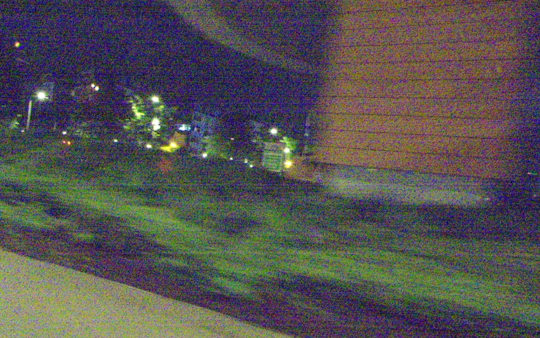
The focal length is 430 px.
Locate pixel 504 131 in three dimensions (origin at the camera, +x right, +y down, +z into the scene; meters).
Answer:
(3.61, -0.53, 7.14)

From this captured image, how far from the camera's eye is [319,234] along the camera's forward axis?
6.33 metres

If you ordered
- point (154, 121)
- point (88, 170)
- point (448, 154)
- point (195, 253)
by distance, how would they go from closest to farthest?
point (195, 253) < point (448, 154) < point (88, 170) < point (154, 121)

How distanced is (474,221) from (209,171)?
492 cm

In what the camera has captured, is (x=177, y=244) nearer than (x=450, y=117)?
Yes

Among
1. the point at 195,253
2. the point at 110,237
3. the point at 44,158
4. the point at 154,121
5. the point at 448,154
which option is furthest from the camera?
the point at 154,121

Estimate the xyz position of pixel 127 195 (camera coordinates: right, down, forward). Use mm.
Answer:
(-2842, 509, 8348)

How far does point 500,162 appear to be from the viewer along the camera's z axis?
7.15 metres

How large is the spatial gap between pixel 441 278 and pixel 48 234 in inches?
241

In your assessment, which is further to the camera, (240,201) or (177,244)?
(240,201)

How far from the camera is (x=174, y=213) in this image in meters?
7.06

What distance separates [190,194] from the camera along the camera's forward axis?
25.7 feet

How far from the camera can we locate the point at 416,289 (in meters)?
4.88

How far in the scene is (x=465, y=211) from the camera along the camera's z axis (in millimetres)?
7262

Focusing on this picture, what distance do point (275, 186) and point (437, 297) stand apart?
427cm

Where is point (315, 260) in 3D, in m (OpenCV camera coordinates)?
(0.57, 1.12, 5.48)

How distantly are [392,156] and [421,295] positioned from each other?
3479 millimetres

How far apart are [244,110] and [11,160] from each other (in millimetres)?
64063

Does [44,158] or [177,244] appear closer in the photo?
[177,244]

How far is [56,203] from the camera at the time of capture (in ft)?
27.3

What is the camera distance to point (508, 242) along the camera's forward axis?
5.85m

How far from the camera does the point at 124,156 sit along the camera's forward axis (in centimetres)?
1093

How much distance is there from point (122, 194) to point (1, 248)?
237cm
